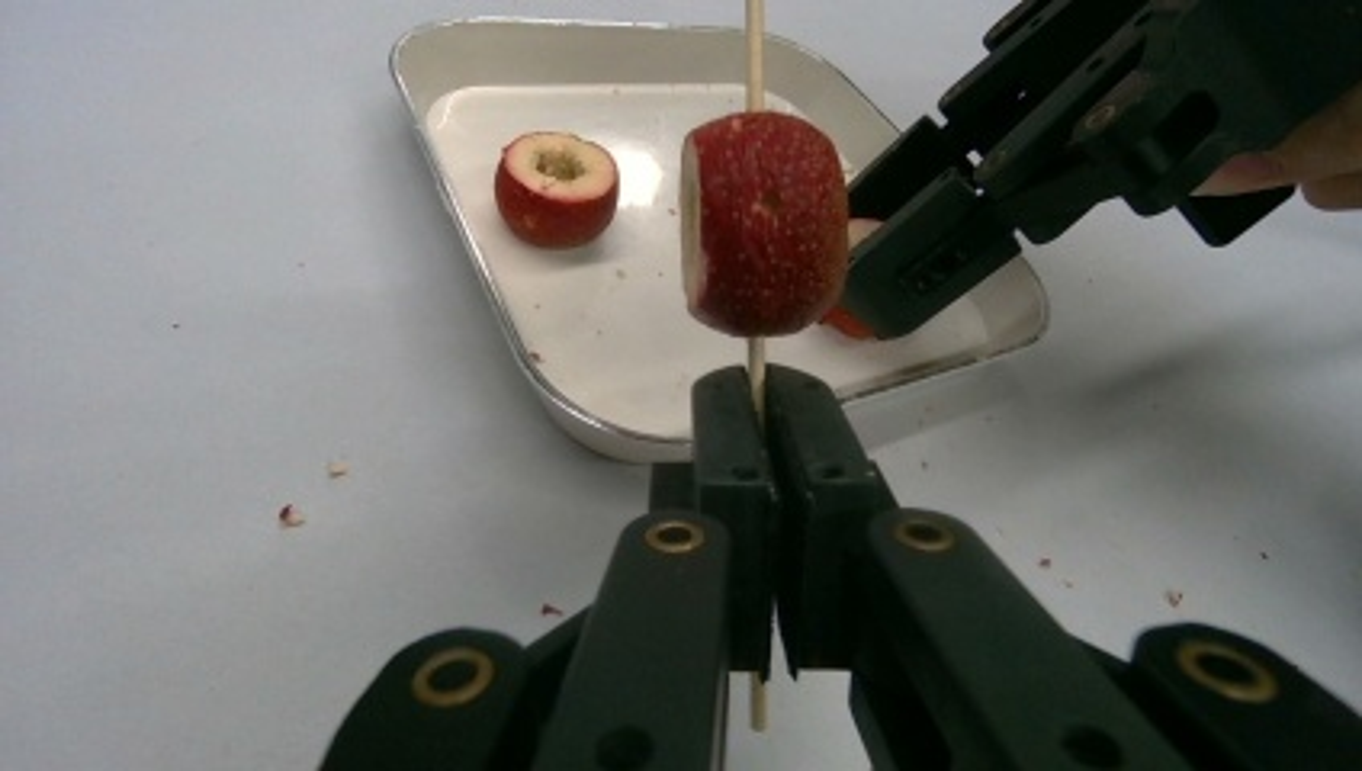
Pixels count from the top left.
With respect to the camera, is the hollow-cored strawberry slice moved farther or closer when it's brought to the strawberry chunk?
Closer
Which side of the strawberry chunk is the hollow-cored strawberry slice on in the image, left or right?
Left
Is the hollow-cored strawberry slice over 1.6in across?
No
